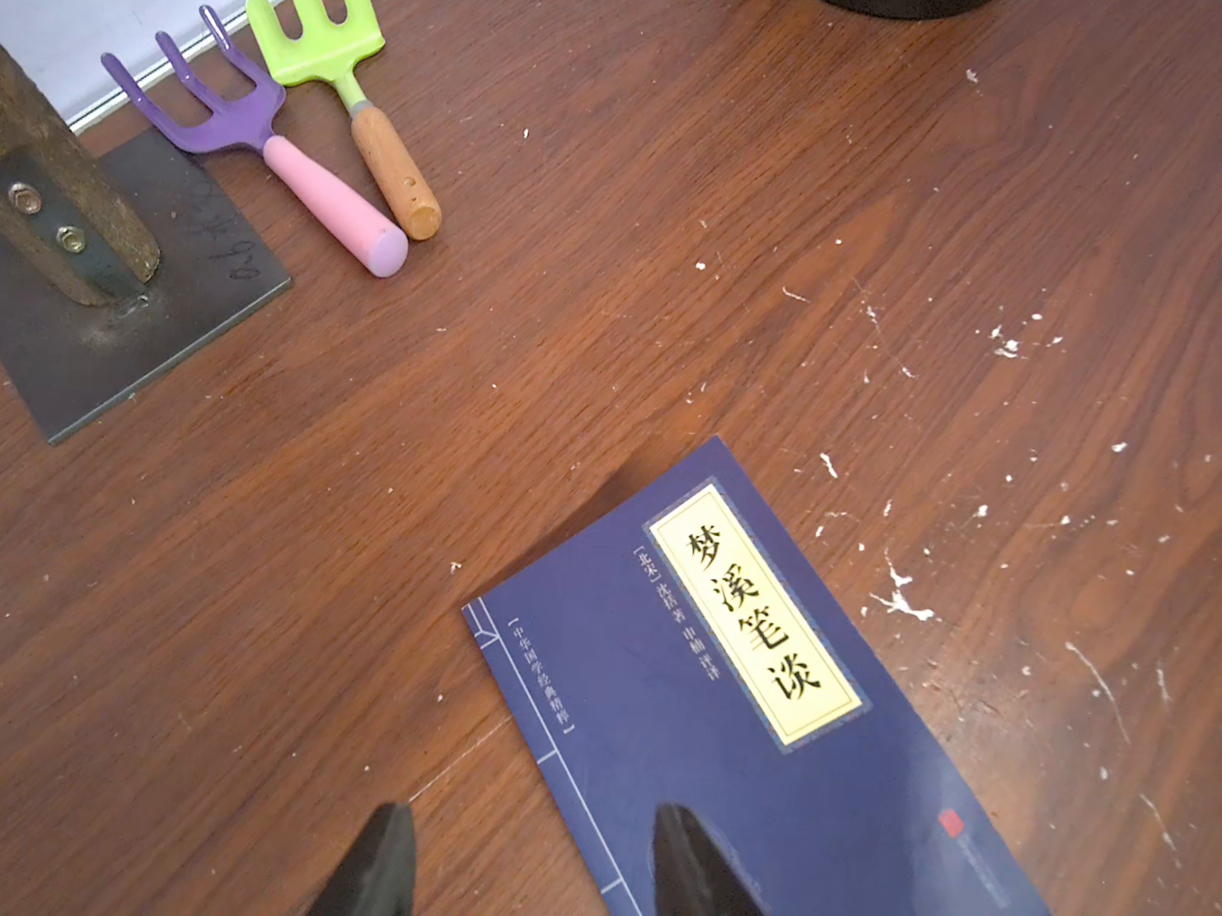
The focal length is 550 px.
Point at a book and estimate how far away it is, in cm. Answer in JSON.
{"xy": [601, 694], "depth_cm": 23.0}
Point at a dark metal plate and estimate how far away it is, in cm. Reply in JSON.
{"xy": [173, 334], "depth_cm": 29.3}
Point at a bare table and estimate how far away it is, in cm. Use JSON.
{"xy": [259, 564], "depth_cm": 25.8}
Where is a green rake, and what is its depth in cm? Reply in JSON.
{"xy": [315, 39], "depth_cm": 34.6}
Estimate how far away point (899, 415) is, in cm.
27.5
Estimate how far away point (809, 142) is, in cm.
33.1
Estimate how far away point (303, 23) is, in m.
0.35
